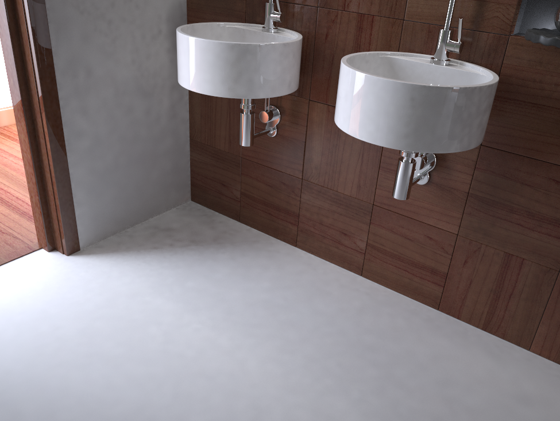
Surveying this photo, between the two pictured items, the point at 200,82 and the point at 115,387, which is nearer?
the point at 115,387

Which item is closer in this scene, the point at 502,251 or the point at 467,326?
the point at 502,251

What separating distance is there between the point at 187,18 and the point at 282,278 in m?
1.12

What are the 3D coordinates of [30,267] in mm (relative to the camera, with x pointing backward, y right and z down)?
(-1919, -937, 214)

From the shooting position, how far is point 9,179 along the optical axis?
256cm

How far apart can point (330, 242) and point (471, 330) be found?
2.01 feet

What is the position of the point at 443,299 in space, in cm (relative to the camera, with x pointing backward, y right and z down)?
(-181, 58, 32)

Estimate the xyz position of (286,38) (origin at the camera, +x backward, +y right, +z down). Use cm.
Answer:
(-174, 2, -59)

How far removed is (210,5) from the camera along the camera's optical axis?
1.99 m

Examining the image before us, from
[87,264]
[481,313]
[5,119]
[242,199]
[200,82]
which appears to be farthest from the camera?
[5,119]

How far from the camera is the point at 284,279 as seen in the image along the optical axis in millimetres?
1953

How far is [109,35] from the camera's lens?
6.02ft

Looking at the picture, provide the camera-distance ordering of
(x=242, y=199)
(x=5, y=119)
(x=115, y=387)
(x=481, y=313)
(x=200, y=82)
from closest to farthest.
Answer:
1. (x=115, y=387)
2. (x=200, y=82)
3. (x=481, y=313)
4. (x=242, y=199)
5. (x=5, y=119)

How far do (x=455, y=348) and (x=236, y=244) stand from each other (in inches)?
37.4

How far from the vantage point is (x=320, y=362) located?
1574 mm

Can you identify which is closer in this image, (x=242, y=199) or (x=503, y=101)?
(x=503, y=101)

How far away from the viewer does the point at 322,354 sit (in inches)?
63.2

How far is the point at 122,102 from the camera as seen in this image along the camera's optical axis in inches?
77.6

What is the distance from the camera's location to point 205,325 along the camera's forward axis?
1694 mm

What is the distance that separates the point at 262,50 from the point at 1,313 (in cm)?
120

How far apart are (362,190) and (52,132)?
111 cm

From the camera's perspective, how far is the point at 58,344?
158cm

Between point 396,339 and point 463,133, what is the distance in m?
0.76
